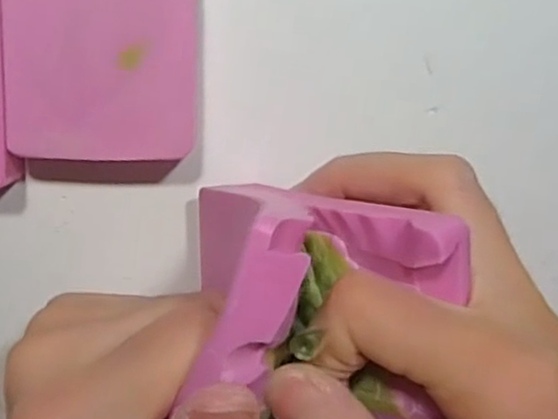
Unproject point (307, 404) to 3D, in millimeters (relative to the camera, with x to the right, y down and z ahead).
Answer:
(6, 42, 150)

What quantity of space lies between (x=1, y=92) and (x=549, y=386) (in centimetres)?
15.6

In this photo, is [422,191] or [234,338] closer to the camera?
[234,338]

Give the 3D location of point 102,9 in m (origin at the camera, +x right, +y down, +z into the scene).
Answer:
(-0.049, -0.056, 0.183)

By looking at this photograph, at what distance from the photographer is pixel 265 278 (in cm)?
13.7

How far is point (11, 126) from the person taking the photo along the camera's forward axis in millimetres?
188

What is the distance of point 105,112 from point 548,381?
12.9cm

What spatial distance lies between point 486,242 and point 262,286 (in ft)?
0.206

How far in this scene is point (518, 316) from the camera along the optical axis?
16.1cm

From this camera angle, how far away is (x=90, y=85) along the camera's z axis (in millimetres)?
187

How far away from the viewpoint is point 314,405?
0.491 feet

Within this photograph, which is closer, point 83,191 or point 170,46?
point 170,46

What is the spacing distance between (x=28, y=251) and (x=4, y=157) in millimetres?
37

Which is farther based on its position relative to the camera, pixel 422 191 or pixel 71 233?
pixel 71 233

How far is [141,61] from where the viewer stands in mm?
187

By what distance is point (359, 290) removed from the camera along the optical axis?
0.156 metres

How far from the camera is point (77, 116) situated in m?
0.189

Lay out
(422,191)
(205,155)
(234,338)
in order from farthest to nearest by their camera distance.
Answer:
(205,155) > (422,191) > (234,338)

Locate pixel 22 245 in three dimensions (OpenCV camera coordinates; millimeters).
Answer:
(-83, 12, 214)

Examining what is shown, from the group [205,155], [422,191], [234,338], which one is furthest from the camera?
[205,155]

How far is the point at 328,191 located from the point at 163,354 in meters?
0.067

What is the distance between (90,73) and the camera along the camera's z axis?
0.611ft
